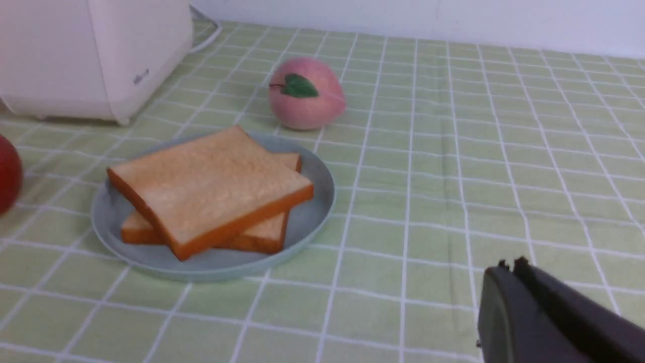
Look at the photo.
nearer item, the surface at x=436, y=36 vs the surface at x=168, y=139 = The surface at x=168, y=139
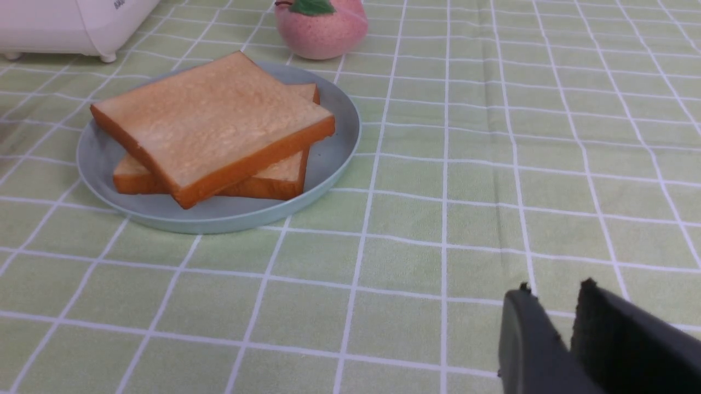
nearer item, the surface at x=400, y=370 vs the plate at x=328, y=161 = The surface at x=400, y=370
